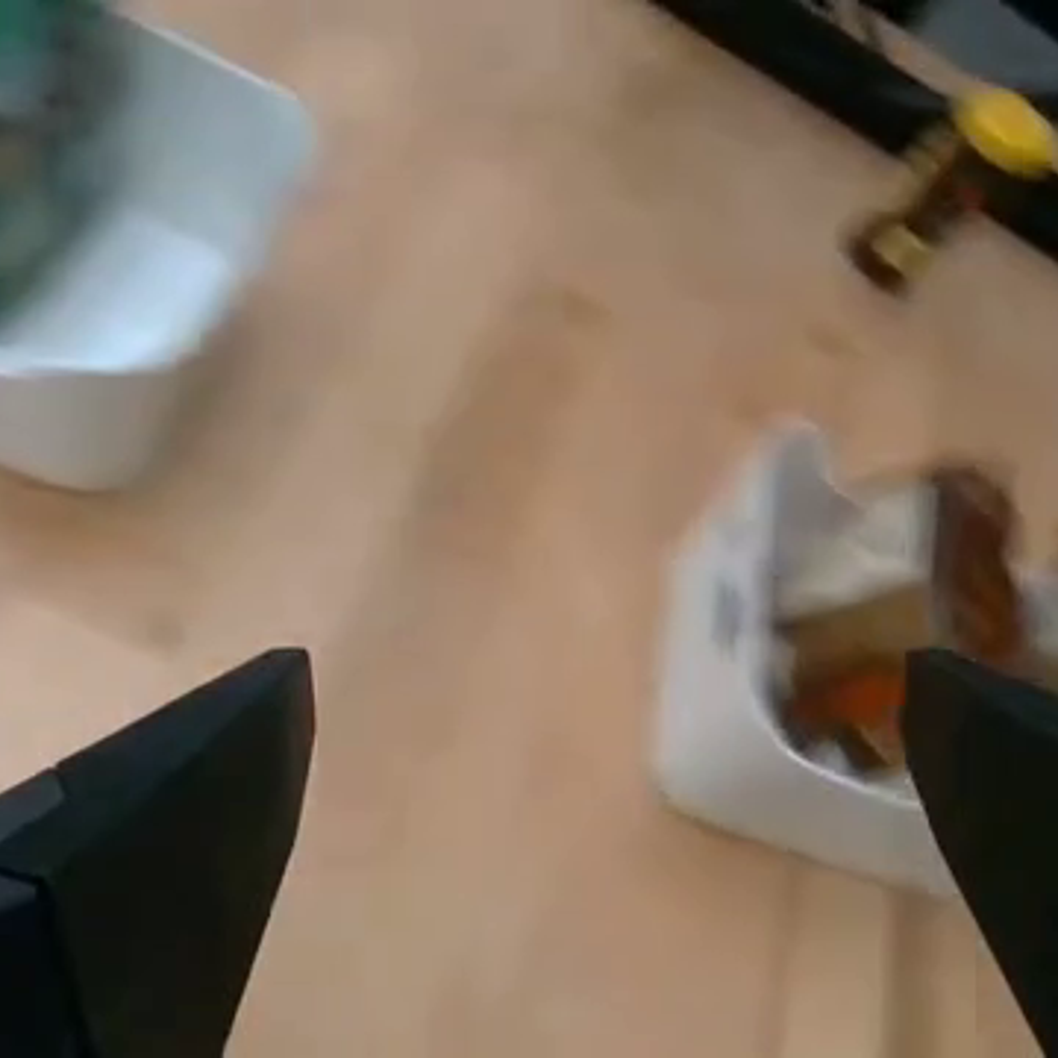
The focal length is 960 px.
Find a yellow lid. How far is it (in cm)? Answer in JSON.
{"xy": [1006, 127], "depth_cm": 48.2}
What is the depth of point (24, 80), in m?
0.258
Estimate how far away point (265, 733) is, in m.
0.091
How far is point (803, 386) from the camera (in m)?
0.492
